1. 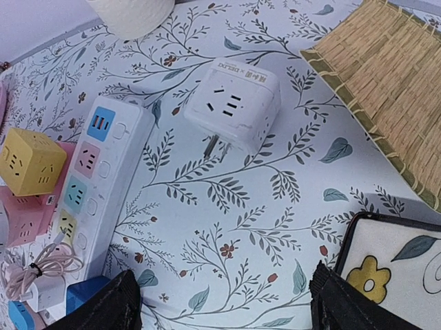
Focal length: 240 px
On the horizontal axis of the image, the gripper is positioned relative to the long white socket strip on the right.
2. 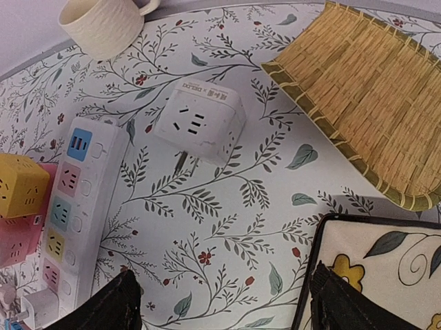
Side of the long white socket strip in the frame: left.
